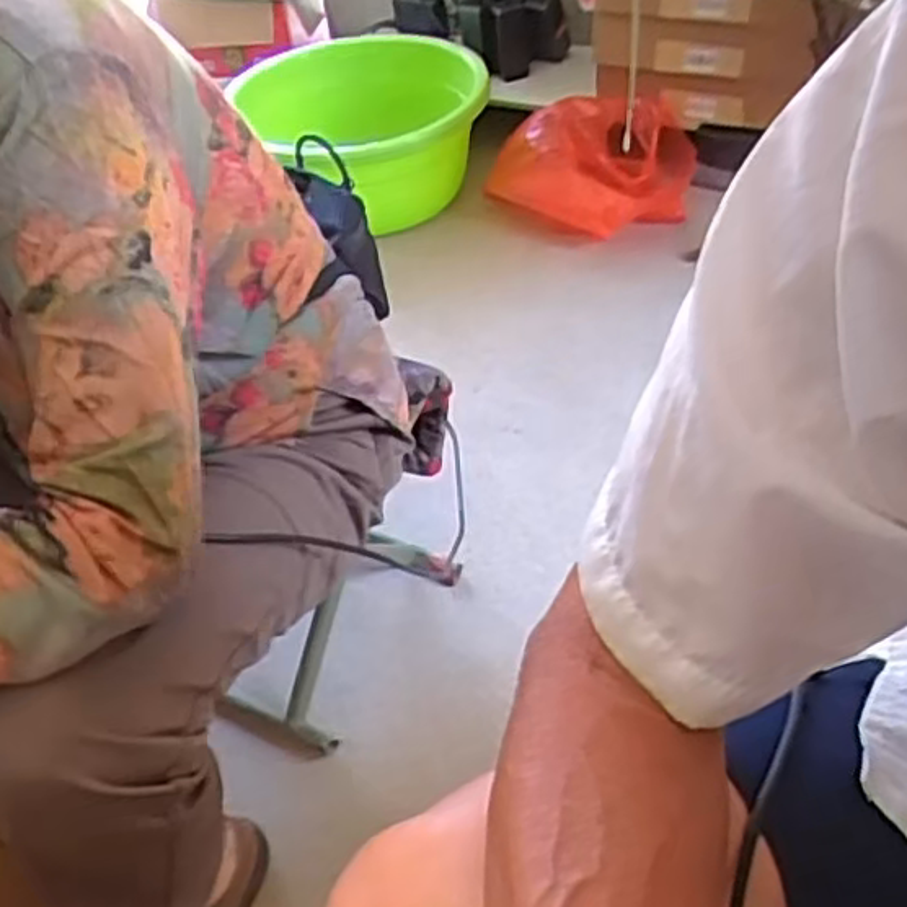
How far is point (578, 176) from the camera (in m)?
1.408
